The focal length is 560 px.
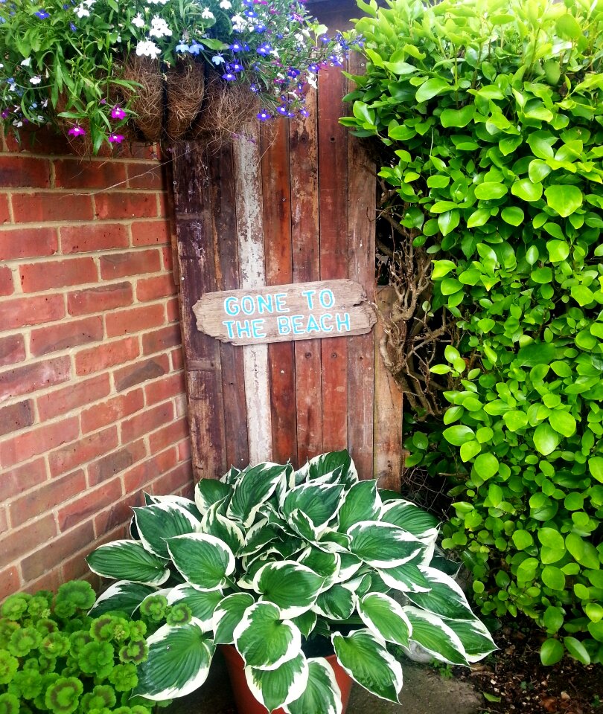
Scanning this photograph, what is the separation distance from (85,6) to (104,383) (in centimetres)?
109

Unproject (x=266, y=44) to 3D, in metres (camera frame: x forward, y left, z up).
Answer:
(1.48, 0.09, 0.83)

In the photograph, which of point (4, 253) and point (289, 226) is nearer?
point (4, 253)

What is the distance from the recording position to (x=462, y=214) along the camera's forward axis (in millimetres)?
1794

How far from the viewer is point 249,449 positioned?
2301 mm

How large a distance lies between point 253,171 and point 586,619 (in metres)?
1.94

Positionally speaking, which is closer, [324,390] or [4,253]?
[4,253]

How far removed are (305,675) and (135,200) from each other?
1615 millimetres

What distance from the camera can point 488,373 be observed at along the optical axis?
6.14 ft

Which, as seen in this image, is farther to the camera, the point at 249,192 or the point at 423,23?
the point at 249,192

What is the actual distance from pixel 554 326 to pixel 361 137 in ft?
2.98

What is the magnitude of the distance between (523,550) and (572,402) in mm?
548

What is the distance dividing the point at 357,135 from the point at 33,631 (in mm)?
1706

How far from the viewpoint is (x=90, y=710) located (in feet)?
4.21

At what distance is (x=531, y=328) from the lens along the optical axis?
5.87 ft

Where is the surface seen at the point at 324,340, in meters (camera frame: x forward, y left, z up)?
(2.14, -0.09, 0.06)

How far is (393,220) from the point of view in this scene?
6.70 feet

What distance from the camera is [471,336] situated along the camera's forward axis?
6.09 feet

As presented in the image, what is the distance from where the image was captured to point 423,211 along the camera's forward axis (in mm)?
1929

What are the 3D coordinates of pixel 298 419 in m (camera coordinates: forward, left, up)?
(2.23, 0.01, -0.25)

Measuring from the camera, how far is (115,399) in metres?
1.95

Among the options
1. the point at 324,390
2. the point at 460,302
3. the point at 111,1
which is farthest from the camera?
the point at 324,390

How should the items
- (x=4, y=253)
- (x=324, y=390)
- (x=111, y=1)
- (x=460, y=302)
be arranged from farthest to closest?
1. (x=324, y=390)
2. (x=460, y=302)
3. (x=4, y=253)
4. (x=111, y=1)
